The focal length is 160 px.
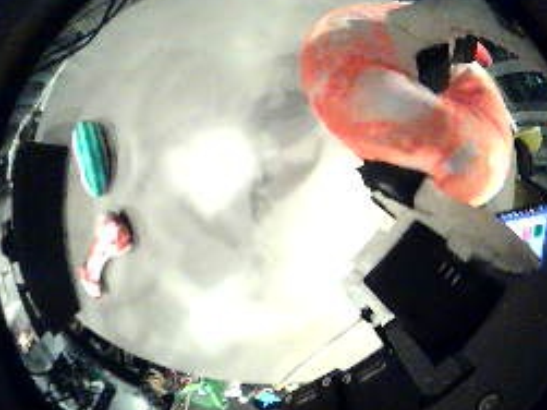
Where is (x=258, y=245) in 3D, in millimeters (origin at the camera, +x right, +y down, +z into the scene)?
(-19, 48, 192)

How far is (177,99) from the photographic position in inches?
6.87

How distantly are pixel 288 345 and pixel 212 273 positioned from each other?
172 millimetres

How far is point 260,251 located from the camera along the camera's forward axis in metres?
0.192

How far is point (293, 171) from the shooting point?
0.608ft

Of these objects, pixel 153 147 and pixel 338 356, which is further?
pixel 338 356

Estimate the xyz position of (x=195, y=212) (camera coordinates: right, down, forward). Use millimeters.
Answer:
(-94, 8, 187)

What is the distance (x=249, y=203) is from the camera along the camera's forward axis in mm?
188

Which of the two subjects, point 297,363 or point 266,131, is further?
point 297,363

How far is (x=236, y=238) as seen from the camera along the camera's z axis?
0.190m

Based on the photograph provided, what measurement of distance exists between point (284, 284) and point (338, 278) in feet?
0.248

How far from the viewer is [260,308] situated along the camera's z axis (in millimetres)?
199

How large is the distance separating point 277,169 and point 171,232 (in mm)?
153

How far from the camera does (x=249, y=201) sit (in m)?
0.187

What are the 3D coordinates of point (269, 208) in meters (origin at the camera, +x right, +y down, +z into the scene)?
(-0.005, 0.004, 0.188)

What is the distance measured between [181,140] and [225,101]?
6.9cm

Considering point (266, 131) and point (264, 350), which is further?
point (264, 350)

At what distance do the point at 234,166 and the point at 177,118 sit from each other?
9.9 cm

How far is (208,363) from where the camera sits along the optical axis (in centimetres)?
20.7

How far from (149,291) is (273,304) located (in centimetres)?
19.1

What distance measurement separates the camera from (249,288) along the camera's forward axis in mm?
196
